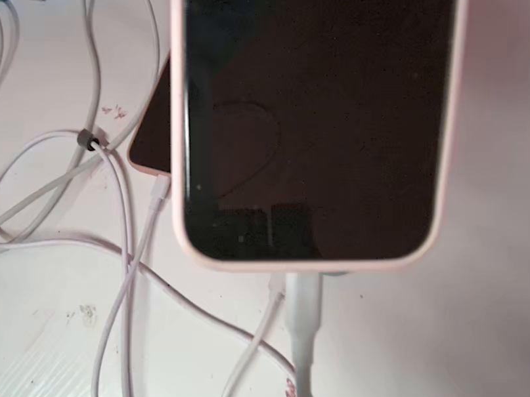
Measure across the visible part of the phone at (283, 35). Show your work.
Actual size: about 7.3 cm
Opposite edges: (172, 34), (462, 39)
Size in the image = sqrt((462 - 172)^2 + (39 - 34)^2) = 290 px
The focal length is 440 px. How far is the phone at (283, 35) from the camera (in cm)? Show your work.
Depth = focal length * actual size / size in the image = 440 * 7.3 / 290 = 11.1 cm
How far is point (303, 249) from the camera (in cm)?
11.8
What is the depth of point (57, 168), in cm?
36.4
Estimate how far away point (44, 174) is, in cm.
36.5
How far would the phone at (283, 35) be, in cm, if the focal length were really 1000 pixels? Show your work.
Depth = focal length * actual size / size in the image = 1000 * 7.3 / 290 = 25.2 cm
